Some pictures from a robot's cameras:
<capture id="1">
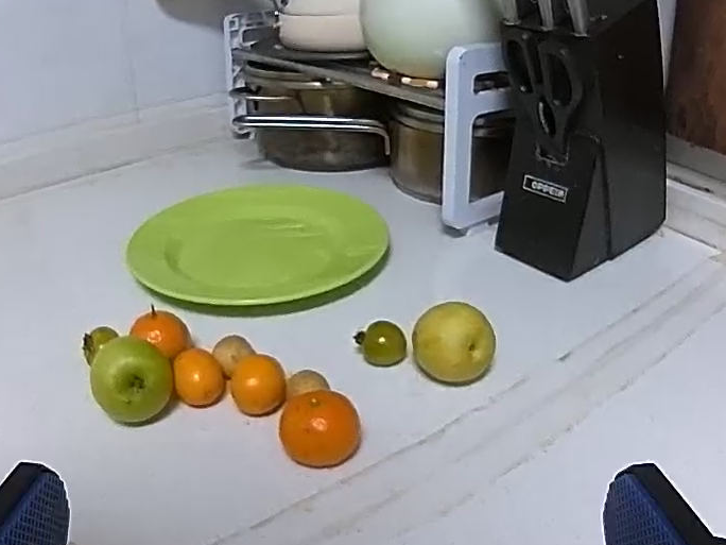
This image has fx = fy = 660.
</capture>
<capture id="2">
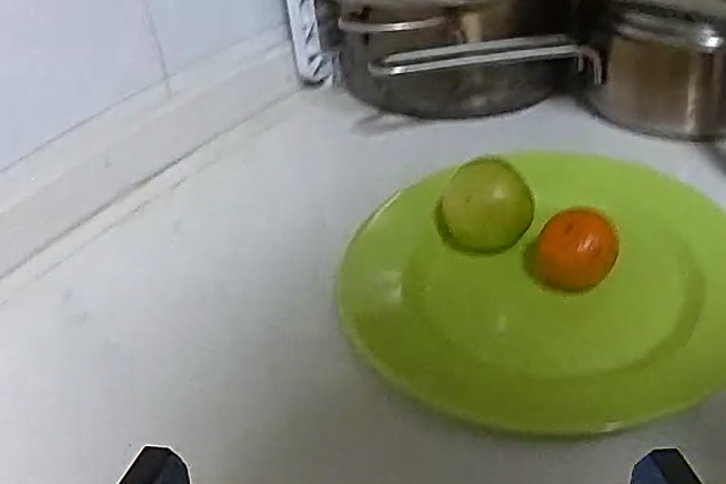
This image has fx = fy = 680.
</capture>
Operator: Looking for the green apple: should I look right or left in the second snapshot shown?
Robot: right
